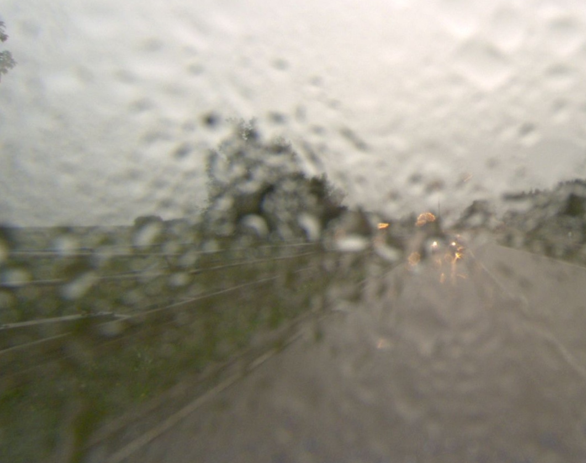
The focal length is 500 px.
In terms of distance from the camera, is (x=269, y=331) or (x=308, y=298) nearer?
(x=269, y=331)

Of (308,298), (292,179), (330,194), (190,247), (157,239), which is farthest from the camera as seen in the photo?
(330,194)

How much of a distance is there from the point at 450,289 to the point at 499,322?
525 cm

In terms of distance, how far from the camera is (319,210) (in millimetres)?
35239

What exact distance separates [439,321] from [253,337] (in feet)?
10.8

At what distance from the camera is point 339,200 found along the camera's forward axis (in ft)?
121

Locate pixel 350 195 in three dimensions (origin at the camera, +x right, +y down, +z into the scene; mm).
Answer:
(4345, -2654, 37156)

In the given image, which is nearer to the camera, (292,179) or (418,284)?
(418,284)

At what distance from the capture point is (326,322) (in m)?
11.1

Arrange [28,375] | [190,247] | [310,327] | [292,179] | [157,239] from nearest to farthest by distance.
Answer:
[28,375] < [310,327] < [157,239] < [190,247] < [292,179]

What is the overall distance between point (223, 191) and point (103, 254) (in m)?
15.9

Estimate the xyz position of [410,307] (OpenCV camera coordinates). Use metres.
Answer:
(2.57, 1.66, 10.78)

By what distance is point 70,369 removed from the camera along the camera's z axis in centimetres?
519

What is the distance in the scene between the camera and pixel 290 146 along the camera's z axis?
2758 centimetres

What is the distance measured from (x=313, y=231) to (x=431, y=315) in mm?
26839

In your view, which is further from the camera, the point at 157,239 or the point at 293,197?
the point at 293,197

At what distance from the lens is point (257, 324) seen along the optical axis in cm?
910

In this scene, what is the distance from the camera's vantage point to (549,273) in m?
16.1

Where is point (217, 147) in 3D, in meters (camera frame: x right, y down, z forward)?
(-3.22, -4.03, 26.55)

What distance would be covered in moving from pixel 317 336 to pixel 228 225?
19.3 metres

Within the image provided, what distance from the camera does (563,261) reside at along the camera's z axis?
2148 cm

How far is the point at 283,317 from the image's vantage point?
29.6 feet

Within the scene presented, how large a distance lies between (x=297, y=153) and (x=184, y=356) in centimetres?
2146
